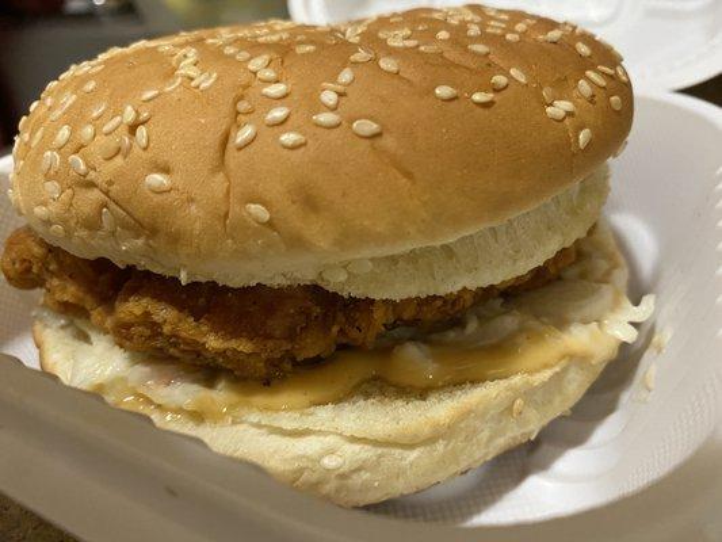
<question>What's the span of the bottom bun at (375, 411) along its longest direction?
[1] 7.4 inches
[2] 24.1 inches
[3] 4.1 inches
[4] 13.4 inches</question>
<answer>[3] 4.1 inches</answer>
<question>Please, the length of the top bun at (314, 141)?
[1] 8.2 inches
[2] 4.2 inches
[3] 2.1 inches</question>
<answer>[2] 4.2 inches</answer>
